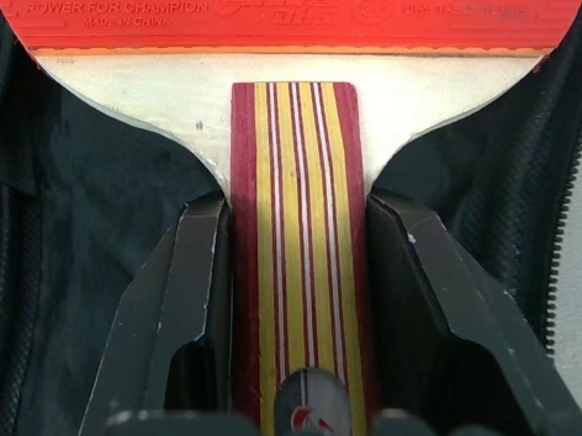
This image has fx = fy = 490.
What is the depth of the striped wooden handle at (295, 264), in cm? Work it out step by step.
Real span ≈ 2.2 cm
Endpoints: (236, 265), (363, 264)
Span in the image = sqrt((363 - 236)^2 + (265 - 264)^2) = 127 px
Distance = focal length * real span / span in the image = 490 * 2.2 / 127 = 8.5 cm
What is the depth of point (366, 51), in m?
0.105
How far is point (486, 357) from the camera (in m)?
0.057
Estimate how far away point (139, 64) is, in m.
0.104
